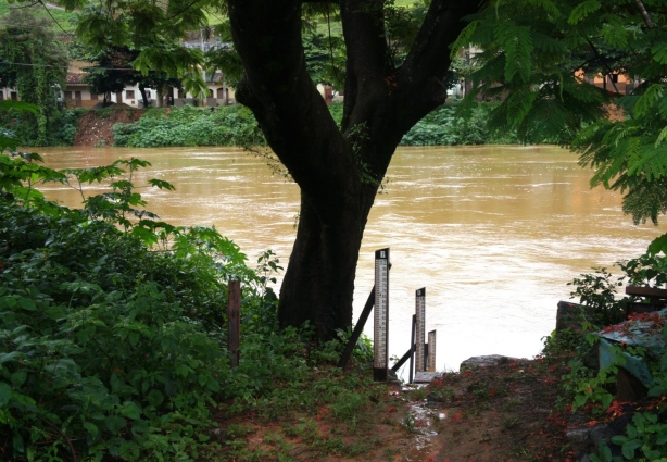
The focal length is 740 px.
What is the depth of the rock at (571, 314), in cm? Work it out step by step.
Edges: (556, 315), (592, 315)
Physical size ≈ 29.4 cm
Size in the image = 592 - 556 = 36 px
Depth = focal length * physical size / size in the image = 740 * 29.4 / 36 = 604.3 cm
